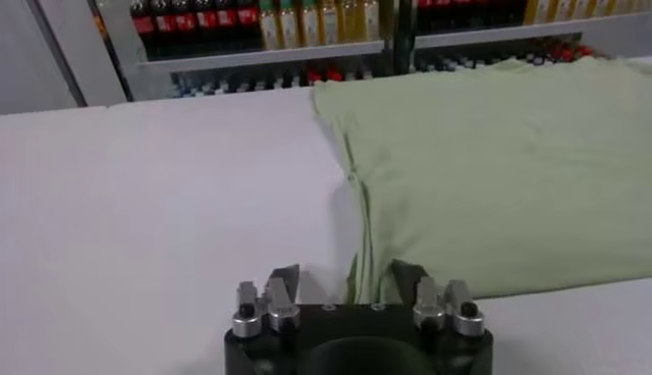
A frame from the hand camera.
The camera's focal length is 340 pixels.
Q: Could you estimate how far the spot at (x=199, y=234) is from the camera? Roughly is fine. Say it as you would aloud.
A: Two hundred ninety-six millimetres
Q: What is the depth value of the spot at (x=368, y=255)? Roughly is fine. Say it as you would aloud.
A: Two hundred fifty-nine millimetres
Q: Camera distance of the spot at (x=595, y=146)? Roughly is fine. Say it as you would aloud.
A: Three hundred seventy-one millimetres
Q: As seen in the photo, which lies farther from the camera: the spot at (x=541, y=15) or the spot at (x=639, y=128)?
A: The spot at (x=541, y=15)
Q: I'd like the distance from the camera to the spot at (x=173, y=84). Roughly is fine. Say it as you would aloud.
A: One thousand four hundred eighty-three millimetres
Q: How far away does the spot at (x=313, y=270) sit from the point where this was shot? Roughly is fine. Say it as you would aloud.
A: Two hundred fifty-four millimetres
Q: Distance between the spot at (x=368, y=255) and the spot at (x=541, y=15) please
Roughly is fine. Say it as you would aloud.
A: One thousand four hundred eleven millimetres
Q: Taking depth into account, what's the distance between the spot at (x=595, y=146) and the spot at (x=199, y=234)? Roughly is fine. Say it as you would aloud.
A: Four hundred twenty-eight millimetres
